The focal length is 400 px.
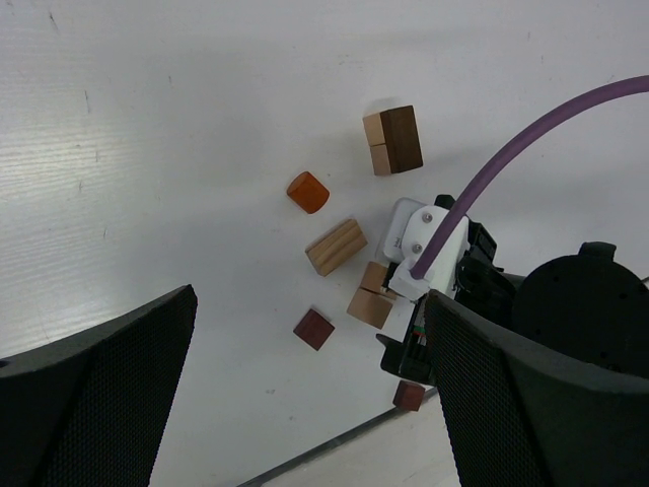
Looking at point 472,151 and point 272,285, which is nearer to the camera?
point 272,285

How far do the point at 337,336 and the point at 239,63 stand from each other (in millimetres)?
282

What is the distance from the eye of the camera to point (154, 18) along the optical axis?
1.038ft

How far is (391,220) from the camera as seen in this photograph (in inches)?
9.54

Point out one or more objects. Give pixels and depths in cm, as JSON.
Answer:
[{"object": "orange-red block", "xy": [307, 192], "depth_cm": 36.3}]

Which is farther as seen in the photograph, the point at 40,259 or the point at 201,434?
the point at 201,434

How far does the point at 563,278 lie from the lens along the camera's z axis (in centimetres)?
18.5

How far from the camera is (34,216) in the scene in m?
0.30

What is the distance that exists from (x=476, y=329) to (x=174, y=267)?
0.974 ft

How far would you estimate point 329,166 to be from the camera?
0.40m

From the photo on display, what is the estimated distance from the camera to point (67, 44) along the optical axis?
0.29 meters

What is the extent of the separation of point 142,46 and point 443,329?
0.32 meters

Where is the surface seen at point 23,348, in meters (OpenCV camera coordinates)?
(-0.232, 0.079, 0.304)

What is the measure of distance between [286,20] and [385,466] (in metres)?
0.49

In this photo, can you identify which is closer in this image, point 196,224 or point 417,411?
point 196,224

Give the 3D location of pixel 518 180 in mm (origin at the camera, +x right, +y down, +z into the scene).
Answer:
(254, -86, 513)

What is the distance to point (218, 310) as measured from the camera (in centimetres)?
36.6

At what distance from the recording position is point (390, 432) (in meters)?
0.46
